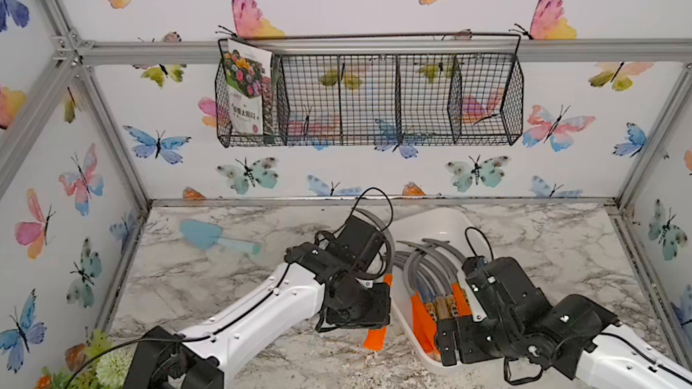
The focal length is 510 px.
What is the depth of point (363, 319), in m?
0.78
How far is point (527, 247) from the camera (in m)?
1.15
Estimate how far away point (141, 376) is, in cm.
48.6
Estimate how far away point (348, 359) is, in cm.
96.9
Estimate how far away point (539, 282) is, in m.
1.09
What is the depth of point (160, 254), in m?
1.14
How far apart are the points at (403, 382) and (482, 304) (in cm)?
36.4
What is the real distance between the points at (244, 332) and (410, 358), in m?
0.51
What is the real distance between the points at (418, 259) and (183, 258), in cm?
52.2
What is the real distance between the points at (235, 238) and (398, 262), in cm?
37.9
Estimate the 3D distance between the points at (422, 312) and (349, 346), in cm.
15.9
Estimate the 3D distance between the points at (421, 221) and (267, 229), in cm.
35.6
